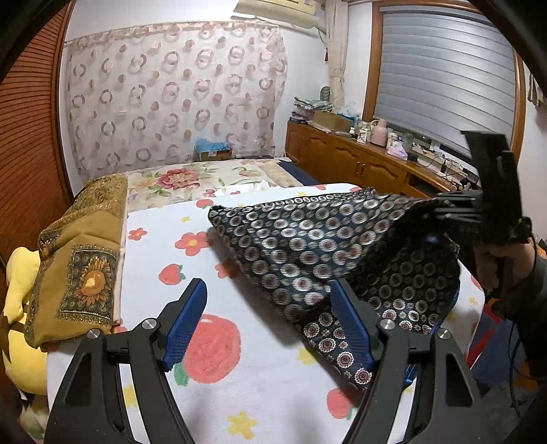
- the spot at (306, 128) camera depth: 1.951 m.
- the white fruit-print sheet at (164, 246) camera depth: 0.263 m.
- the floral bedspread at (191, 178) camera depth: 1.138 m.
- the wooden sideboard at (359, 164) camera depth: 1.470 m.
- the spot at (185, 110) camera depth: 1.643 m.
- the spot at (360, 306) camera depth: 0.083 m.
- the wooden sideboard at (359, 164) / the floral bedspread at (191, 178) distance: 1.214 m.
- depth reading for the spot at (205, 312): 0.193 m.
